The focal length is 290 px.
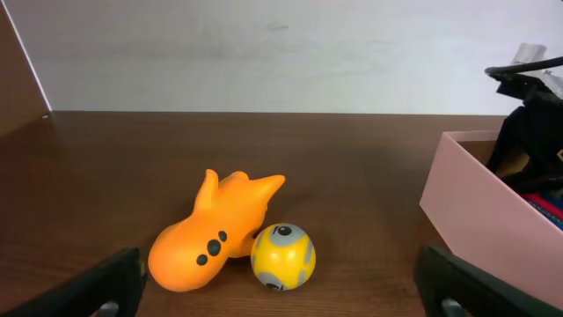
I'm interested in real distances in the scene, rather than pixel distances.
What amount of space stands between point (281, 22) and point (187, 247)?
44.5 centimetres

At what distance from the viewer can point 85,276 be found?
0.072 m

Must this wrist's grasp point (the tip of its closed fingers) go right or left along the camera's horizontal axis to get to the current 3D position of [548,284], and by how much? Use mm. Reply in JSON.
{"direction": "right", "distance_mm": 175}

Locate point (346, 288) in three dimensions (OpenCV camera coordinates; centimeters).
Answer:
(5.8, 11.9, 26.3)

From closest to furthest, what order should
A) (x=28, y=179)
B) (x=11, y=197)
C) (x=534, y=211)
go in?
(x=534, y=211) < (x=11, y=197) < (x=28, y=179)

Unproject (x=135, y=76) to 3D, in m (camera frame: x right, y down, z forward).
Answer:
(-0.307, -0.173, 0.591)

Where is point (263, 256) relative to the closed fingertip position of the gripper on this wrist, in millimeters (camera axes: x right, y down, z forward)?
(-15, 48, 144)

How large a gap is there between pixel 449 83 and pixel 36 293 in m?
0.699

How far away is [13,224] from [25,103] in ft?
1.256

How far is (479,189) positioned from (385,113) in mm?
383

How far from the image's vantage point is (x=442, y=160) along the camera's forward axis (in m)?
0.309

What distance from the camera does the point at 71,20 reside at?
54.4 centimetres

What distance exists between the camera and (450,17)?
511mm

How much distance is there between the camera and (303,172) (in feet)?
1.399

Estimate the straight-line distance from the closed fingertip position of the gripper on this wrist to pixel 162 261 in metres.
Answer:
0.175

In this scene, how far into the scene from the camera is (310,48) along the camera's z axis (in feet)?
1.802

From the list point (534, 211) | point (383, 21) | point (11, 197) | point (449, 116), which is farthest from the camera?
point (449, 116)

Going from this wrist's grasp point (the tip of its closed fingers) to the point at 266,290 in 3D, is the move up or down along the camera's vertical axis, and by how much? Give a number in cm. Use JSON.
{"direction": "down", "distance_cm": 8.7}

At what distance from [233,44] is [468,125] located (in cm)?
48.8

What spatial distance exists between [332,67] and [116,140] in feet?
1.406

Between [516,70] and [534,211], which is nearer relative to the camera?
[534,211]

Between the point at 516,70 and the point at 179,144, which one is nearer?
the point at 516,70

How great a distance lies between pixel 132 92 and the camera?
0.610 metres

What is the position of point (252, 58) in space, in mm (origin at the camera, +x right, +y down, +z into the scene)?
(-61, -199, 564)

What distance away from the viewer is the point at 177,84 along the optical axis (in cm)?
59.7

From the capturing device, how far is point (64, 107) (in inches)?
25.12
